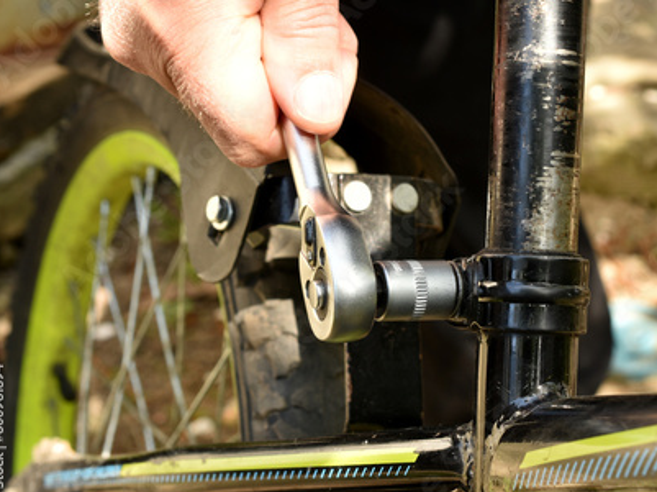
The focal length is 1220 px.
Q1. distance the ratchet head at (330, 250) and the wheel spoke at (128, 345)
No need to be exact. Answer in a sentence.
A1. From the ratchet head at (330, 250) to the wheel spoke at (128, 345) it is 17 inches.

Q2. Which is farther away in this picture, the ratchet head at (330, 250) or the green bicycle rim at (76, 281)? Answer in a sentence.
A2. Of the ratchet head at (330, 250) and the green bicycle rim at (76, 281), the one farther from the camera is the green bicycle rim.

